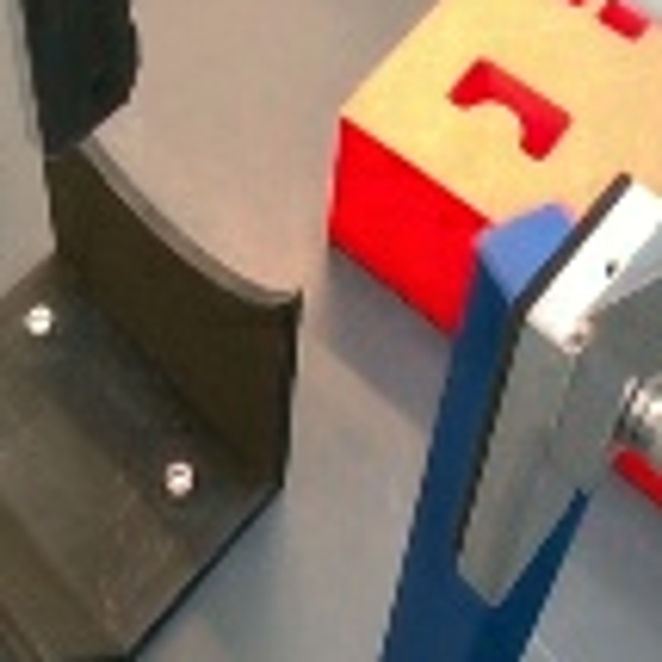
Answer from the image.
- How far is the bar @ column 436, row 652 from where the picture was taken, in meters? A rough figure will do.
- roughly 0.26 meters
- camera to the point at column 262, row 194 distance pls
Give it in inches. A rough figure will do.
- roughly 16 inches
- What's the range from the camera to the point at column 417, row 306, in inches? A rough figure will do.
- roughly 15 inches
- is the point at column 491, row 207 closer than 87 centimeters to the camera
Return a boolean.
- true
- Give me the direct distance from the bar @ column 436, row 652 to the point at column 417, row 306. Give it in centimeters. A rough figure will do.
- roughly 15 centimeters
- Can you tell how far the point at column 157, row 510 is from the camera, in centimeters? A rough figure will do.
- roughly 32 centimeters
